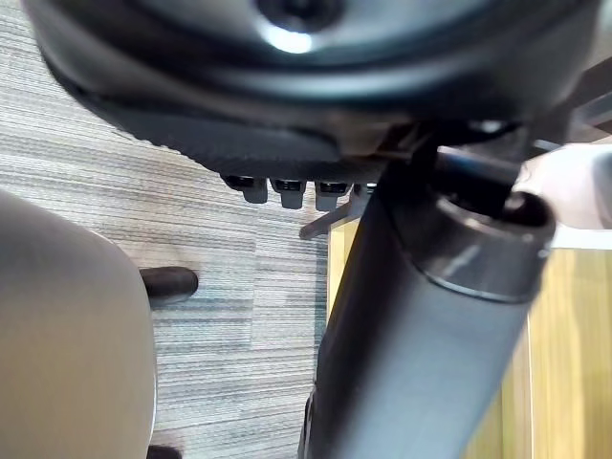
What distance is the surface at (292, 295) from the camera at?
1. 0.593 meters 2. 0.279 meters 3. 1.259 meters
1
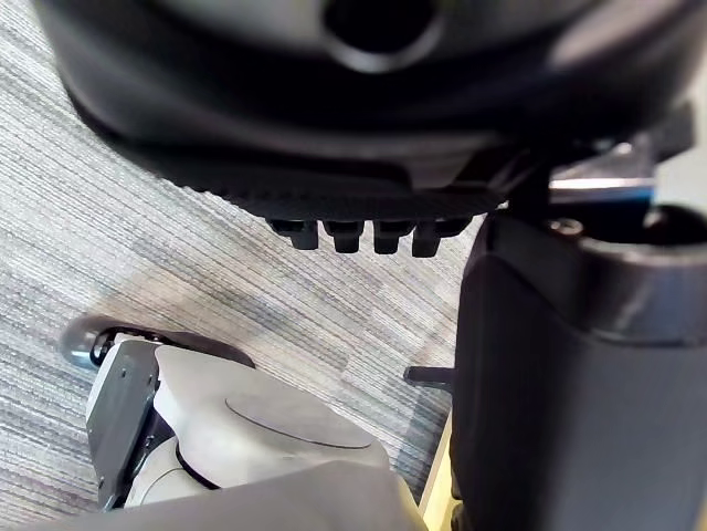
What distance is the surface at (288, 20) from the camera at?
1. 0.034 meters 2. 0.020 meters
1
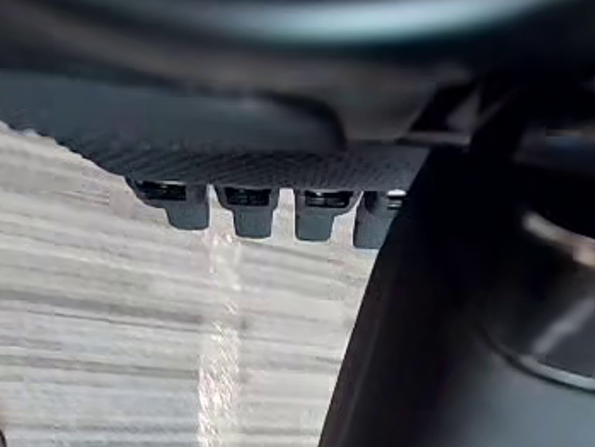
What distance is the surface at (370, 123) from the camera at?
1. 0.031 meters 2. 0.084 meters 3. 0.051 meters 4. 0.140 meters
3
